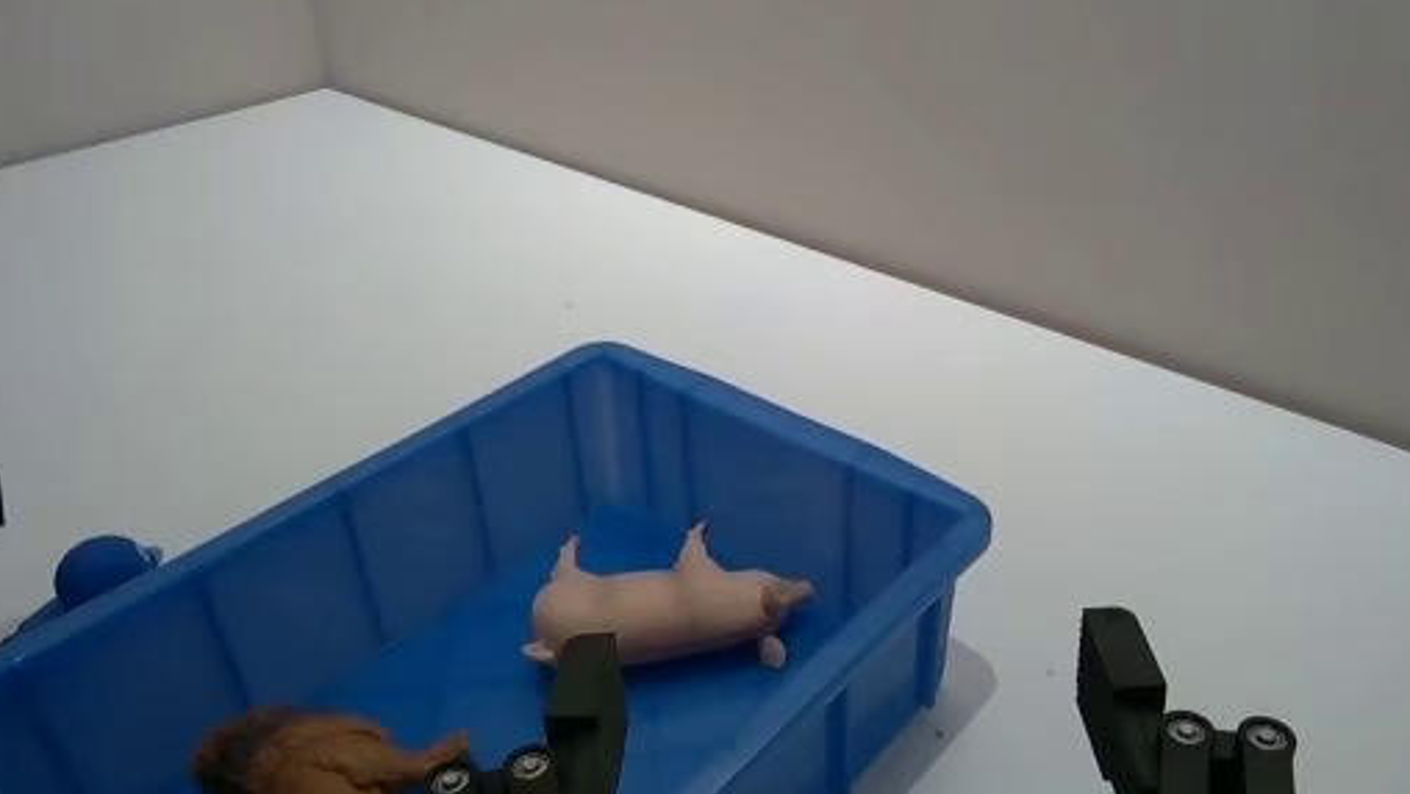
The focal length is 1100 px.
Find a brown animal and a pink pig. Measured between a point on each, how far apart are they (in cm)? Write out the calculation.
Brown animal: pixel (315, 775), depth ≈ 29.6 cm
Pink pig: pixel (692, 609), depth ≈ 36.2 cm
Difference across the image ≈ 10.1 cm
Depth difference = 36.2 − 29.6 = 6.6 cm
Straight-line distance = √(difference across the image² + depth difference²) = √(10.1² + 6.6²) = 12.1 cm
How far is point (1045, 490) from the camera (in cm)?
46.3
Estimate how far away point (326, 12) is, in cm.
88.2
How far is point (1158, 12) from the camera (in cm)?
48.1
